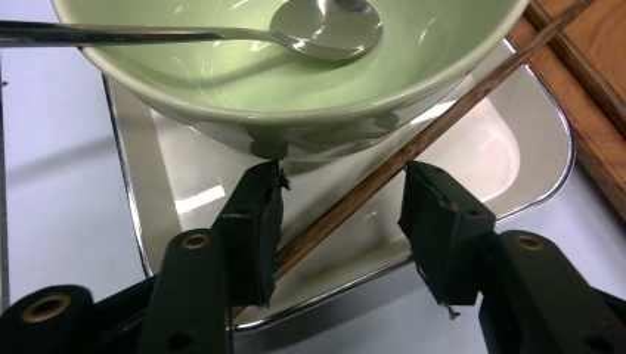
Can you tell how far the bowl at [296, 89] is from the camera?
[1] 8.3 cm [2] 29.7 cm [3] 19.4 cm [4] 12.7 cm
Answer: 4
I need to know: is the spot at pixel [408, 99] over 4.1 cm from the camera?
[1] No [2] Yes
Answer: 2
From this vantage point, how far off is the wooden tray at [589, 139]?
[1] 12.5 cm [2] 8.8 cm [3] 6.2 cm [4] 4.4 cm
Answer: 1
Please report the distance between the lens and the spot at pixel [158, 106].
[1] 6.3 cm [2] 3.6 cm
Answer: 1
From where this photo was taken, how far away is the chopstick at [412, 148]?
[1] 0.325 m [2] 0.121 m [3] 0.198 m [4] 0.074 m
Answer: 2
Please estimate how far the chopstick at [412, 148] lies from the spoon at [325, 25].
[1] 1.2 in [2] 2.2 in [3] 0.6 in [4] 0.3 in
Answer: 2
